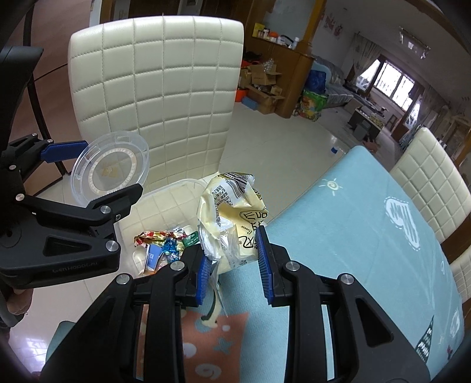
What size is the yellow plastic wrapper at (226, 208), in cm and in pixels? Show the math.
Real size ≈ 5.2 cm
Edge pixels: (214, 177), (248, 262)
Size in pixels = √((248 - 214)² + (262 - 177)²) = 92 px
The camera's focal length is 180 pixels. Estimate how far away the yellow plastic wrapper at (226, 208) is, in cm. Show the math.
Distance = focal length × real size / size in pixels = 180 × 5.2 / 92 = 10.2 cm
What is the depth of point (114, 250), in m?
0.071
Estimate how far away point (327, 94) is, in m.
2.270
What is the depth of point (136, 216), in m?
0.483
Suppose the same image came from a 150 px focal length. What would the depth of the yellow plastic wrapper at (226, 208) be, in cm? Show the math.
Distance = focal length × real size / size in pixels = 150 × 5.2 / 92 = 8.5 cm
